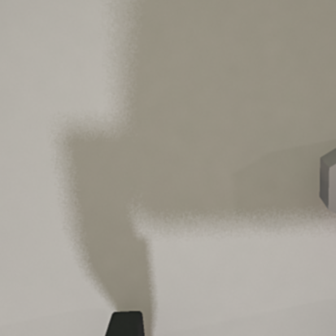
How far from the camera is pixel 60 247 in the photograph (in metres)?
0.135

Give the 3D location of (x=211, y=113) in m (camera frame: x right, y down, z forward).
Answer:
(0.011, -0.014, 0.121)

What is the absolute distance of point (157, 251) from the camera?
133mm

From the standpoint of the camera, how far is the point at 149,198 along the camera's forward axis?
12.9 cm

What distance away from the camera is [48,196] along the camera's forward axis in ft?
0.430

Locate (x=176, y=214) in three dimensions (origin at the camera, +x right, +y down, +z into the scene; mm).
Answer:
(2, 13, 129)

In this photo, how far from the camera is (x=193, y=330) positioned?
0.140 meters

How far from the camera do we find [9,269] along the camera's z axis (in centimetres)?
13.9

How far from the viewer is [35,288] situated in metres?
0.140

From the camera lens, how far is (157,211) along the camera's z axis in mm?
130

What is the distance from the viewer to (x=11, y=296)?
14.1 centimetres
